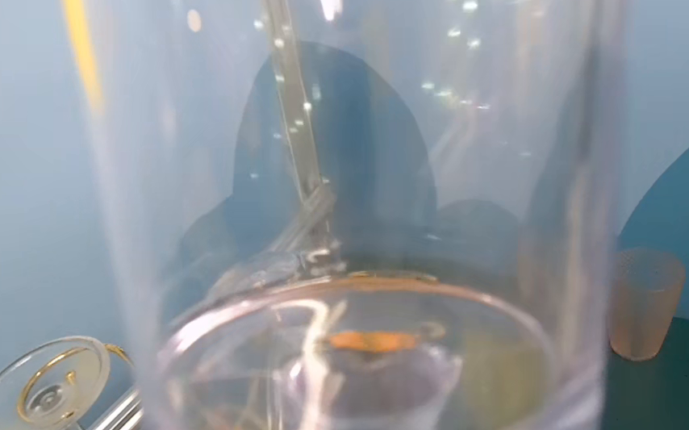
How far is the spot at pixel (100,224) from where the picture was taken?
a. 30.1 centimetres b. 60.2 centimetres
b.
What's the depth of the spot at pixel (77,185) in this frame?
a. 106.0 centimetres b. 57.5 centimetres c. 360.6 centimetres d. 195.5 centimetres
b.
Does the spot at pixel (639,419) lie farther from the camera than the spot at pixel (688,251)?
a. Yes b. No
b.
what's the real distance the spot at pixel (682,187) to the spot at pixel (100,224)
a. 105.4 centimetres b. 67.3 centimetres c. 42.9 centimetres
b.
